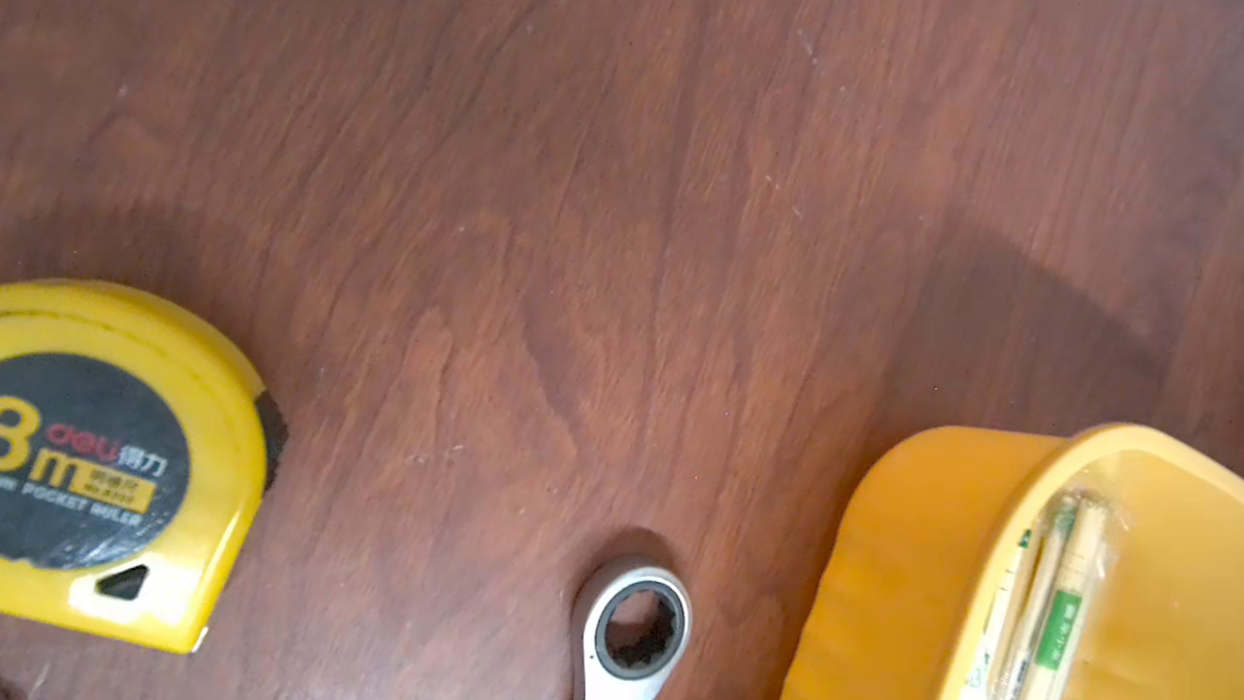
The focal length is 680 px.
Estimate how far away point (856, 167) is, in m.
0.203
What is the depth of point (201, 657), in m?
0.147
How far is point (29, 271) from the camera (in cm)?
12.6
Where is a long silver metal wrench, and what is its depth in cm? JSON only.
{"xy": [622, 666], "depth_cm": 18.0}
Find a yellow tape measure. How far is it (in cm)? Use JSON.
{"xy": [51, 452], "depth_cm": 11.1}
